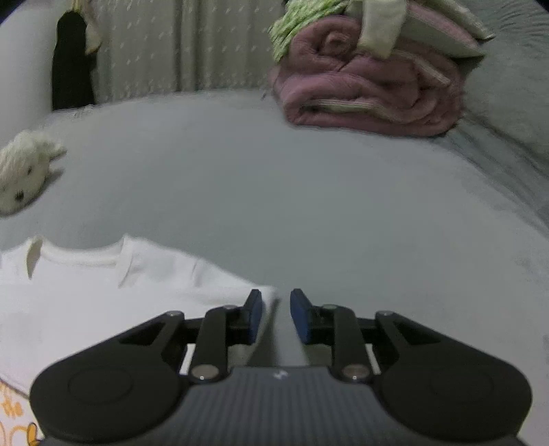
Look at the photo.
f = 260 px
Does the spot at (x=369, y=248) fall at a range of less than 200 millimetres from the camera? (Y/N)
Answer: N
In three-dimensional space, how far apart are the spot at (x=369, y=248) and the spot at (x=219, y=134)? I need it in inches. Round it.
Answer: 17 inches
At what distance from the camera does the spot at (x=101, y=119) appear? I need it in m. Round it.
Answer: 0.79 metres
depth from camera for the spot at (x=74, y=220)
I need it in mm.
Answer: 267 millimetres
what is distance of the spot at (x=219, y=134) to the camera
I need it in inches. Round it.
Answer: 21 inches
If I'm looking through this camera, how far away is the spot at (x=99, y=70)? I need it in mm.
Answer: 1504 millimetres
